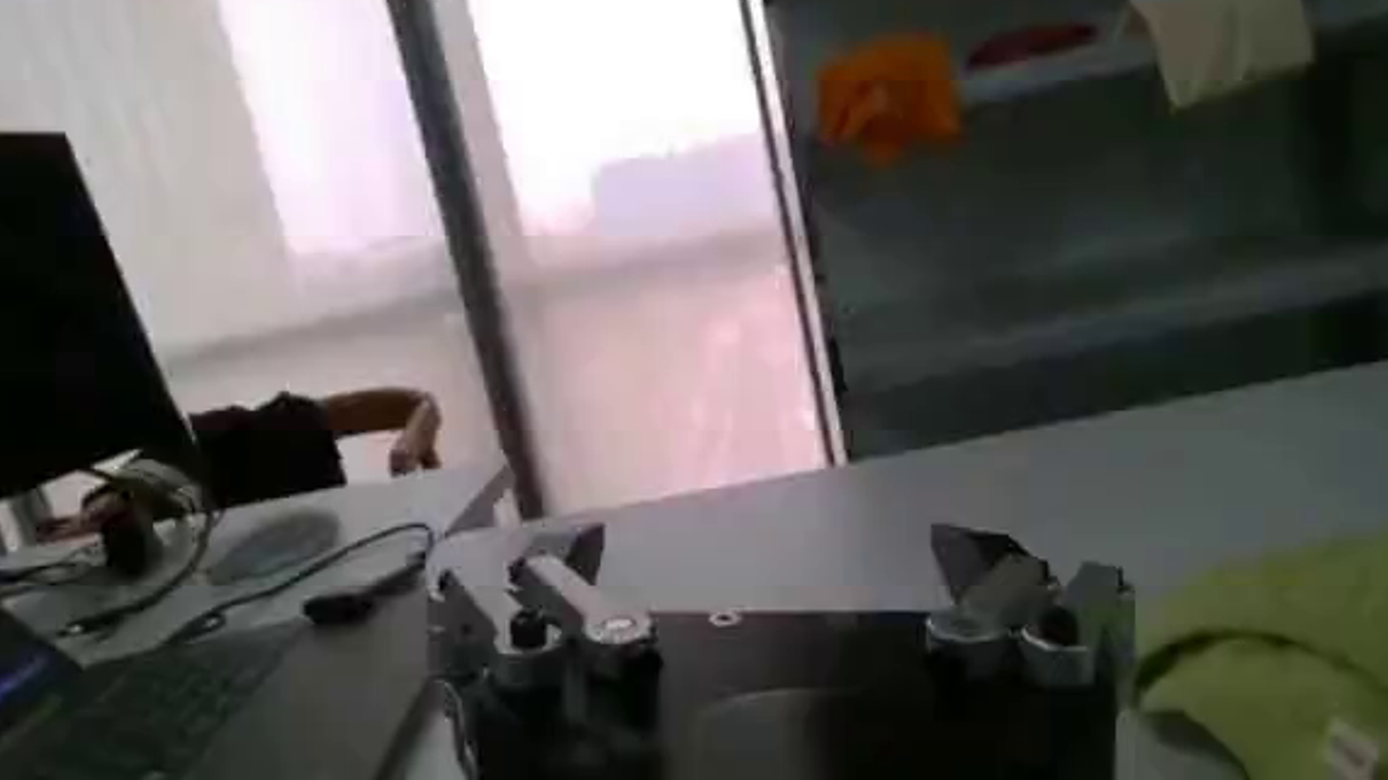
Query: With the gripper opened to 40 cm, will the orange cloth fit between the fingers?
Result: Yes.
